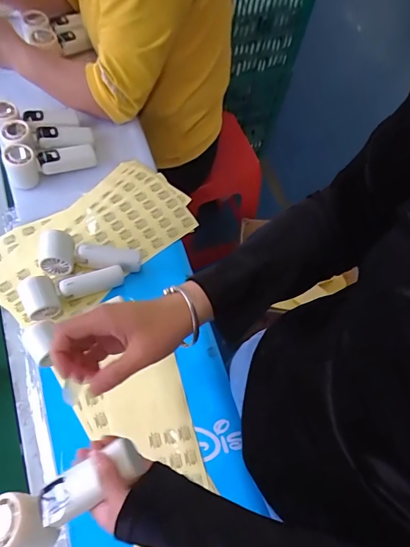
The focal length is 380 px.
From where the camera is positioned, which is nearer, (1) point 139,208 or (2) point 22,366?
(2) point 22,366

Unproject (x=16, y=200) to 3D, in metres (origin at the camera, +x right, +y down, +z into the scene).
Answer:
(-0.359, -0.125, 0.740)

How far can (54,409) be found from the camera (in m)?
0.536

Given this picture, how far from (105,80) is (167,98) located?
0.175 m

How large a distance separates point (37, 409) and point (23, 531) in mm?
275

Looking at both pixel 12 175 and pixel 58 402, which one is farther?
pixel 12 175

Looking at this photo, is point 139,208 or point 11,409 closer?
point 11,409

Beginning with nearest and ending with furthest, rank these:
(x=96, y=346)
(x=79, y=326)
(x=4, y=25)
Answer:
(x=79, y=326), (x=96, y=346), (x=4, y=25)

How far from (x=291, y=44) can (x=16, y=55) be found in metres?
1.118

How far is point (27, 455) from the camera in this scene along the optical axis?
50.3 cm

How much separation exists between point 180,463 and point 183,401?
0.095 metres

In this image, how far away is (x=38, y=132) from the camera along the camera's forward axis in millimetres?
793

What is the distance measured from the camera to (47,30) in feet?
3.135

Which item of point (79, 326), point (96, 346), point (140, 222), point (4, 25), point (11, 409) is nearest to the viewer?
point (79, 326)

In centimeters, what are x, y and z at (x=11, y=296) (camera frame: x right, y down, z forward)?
(-32.6, 4.6, 61.8)

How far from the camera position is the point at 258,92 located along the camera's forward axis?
1.749 metres

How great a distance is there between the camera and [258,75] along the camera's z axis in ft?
5.509

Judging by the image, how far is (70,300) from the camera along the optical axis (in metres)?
0.623

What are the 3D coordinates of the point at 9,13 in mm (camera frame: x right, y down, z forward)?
(-435, -537, 962)

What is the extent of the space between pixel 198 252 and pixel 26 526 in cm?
117.6

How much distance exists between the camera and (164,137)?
1006 mm

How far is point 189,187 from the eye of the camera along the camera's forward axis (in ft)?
3.956

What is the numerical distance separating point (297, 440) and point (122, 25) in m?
0.734
